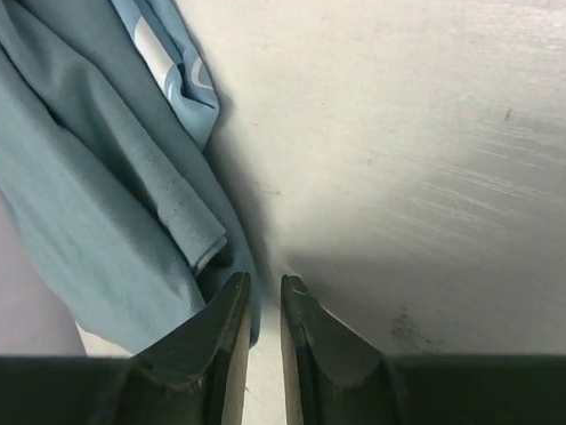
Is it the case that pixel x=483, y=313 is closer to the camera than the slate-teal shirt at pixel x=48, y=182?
Yes.
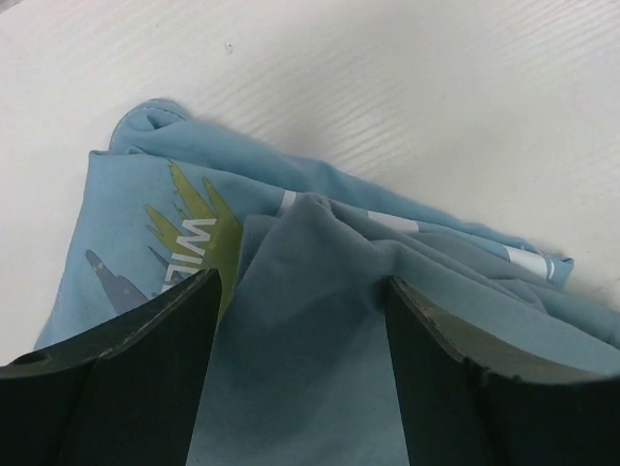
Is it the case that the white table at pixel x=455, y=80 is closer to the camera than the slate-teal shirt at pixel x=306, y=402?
No.
